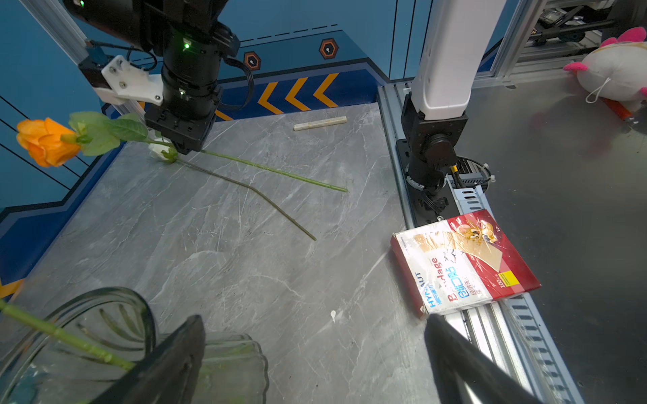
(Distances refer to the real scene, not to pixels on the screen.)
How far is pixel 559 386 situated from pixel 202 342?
373 millimetres

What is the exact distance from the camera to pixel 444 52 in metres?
0.24

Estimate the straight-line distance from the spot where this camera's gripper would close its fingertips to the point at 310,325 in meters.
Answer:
0.25

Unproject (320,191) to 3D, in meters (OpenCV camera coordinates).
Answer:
(0.011, -0.011, 0.443)

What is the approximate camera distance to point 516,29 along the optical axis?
501 millimetres

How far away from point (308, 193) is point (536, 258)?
0.36m

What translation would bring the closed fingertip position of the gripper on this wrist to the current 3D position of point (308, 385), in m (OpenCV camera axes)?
(-0.008, 0.164, 0.184)

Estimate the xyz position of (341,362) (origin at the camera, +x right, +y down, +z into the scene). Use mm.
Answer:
(34, 194, 286)

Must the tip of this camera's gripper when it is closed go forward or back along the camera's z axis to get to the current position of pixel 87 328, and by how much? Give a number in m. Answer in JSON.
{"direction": "forward", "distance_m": 0.058}

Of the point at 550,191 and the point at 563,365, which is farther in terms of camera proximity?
the point at 550,191

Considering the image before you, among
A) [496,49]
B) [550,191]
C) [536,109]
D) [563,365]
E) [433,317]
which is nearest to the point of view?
[433,317]

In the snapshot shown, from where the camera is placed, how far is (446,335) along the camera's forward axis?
0.268 feet

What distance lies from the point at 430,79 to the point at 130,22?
314 mm

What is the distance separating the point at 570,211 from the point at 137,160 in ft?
2.94

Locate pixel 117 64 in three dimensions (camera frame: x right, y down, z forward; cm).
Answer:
(-24.1, -15.2, 27.6)

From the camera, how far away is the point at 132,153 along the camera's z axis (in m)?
0.61

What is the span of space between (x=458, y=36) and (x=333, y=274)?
12.30 inches

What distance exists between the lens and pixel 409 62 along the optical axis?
1.864 ft

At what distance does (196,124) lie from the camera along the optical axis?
0.30 meters

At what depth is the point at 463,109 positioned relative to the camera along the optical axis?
287 mm

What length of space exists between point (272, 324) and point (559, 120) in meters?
0.65

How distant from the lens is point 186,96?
0.27m

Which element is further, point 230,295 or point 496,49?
point 496,49

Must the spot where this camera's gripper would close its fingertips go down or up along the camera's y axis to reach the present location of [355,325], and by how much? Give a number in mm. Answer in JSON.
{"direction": "down", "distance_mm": 111}

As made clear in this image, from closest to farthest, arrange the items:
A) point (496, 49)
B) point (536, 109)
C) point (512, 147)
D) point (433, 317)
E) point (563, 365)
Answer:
1. point (433, 317)
2. point (563, 365)
3. point (512, 147)
4. point (536, 109)
5. point (496, 49)

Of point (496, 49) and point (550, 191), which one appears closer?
point (550, 191)

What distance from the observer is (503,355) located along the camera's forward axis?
0.881 ft
